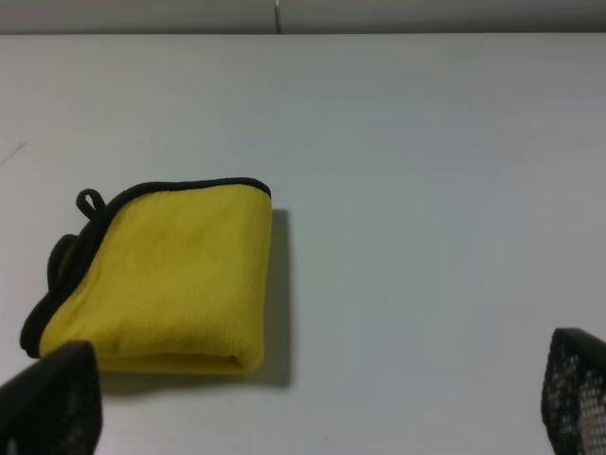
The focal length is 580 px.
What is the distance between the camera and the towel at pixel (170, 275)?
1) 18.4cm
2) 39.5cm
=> 2) 39.5cm
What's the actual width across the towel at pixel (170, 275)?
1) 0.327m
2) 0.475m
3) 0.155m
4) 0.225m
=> 3) 0.155m
